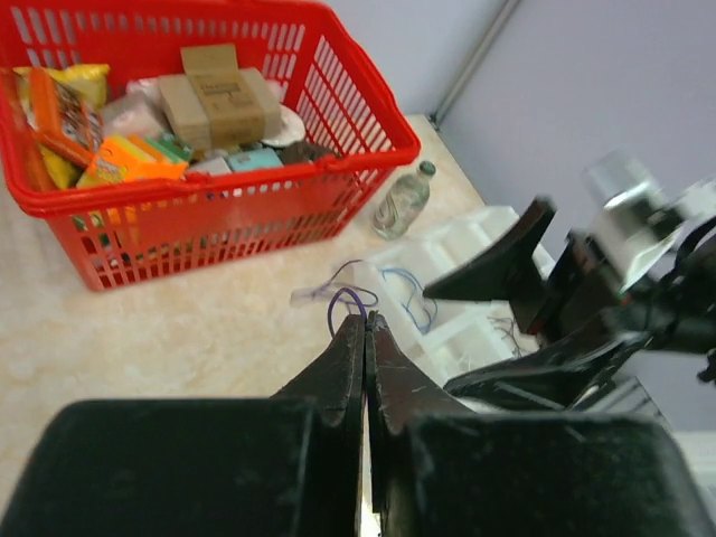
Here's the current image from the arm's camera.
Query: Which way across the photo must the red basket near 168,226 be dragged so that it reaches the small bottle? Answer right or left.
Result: Right
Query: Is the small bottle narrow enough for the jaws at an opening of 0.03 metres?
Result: No
